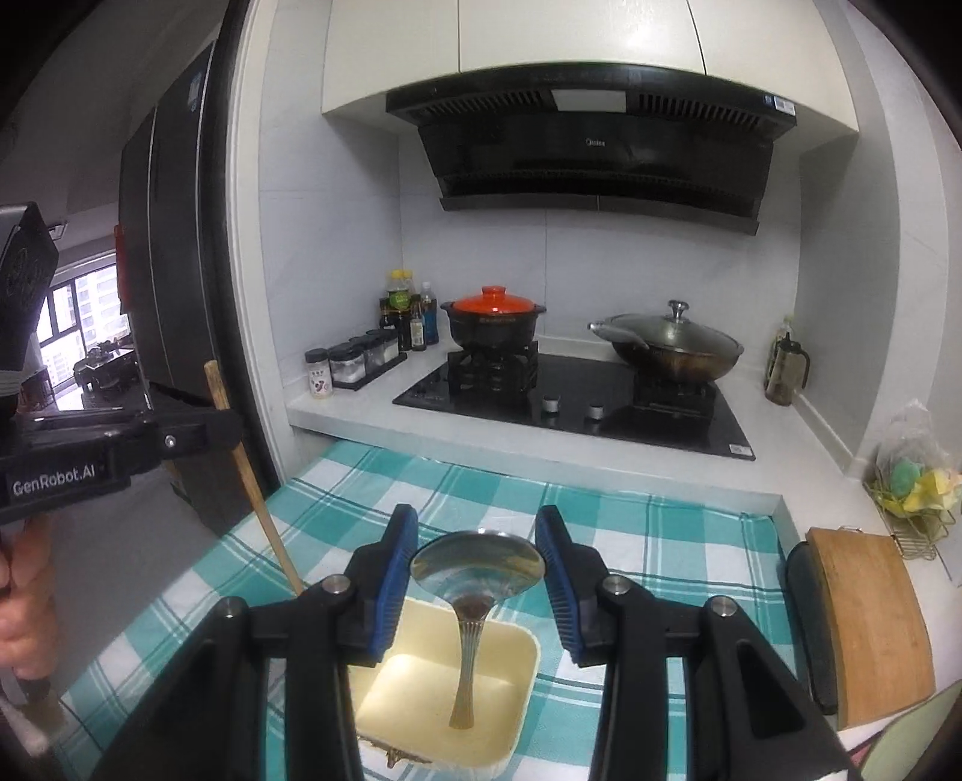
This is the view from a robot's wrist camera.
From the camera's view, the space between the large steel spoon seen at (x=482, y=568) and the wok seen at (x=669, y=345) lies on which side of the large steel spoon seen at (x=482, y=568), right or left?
Right.
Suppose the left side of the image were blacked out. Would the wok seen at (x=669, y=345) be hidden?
No.
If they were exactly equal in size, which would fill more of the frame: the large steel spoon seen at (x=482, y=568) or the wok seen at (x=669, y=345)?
The large steel spoon.
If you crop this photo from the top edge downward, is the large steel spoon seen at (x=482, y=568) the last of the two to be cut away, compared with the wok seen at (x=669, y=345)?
Yes.
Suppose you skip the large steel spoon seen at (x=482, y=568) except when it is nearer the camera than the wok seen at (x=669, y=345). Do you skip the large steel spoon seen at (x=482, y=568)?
No.
